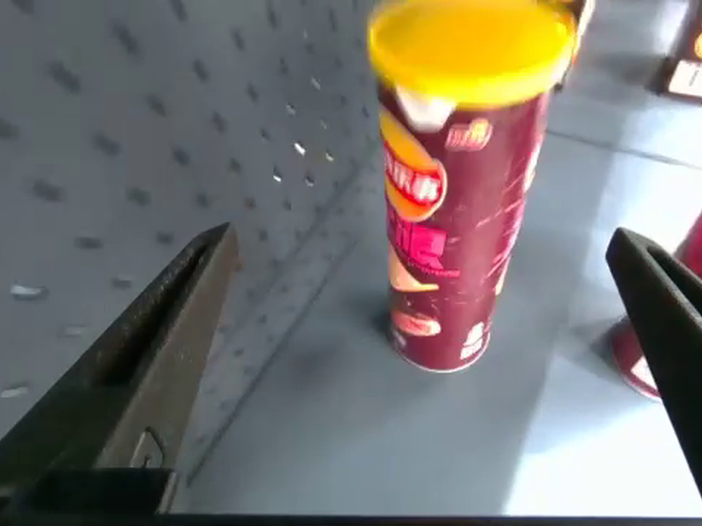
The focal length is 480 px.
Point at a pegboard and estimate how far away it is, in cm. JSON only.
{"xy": [136, 122], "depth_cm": 16.5}
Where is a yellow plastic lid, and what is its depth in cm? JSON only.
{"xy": [470, 51], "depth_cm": 14.7}
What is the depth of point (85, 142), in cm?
15.0
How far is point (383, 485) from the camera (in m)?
0.258
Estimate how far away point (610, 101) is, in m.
0.471
